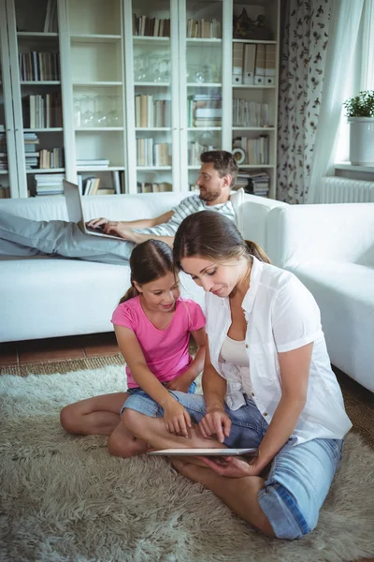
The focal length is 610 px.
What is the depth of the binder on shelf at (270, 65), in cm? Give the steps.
Edge pixels: (271, 44), (269, 85)
Physical size: about 32.0 cm
Apparent size = sqrt((271 - 269)^2 + (85 - 44)^2) = 41 px
Distance from the camera = focal length * physical size / apparent size = 610 * 32.0 / 41 = 476.1 cm
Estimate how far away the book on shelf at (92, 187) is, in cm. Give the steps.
Edge pixels: (91, 177), (91, 195)
Physical size: about 13.5 cm
Apparent size = 195 - 177 = 18 px
Distance from the camera = focal length * physical size / apparent size = 610 * 13.5 / 18 = 457.5 cm
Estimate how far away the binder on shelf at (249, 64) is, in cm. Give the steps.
Edge pixels: (250, 44), (248, 85)
Physical size: about 31.6 cm
Apparent size = sqrt((250 - 248)^2 + (85 - 44)^2) = 41 px
Distance from the camera = focal length * physical size / apparent size = 610 * 31.6 / 41 = 470.1 cm
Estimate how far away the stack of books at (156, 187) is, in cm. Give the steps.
Edge pixels: (137, 187), (172, 187)
Physical size: about 26.9 cm
Apparent size = 172 - 137 = 35 px
Distance from the camera = focal length * physical size / apparent size = 610 * 26.9 / 35 = 468.8 cm
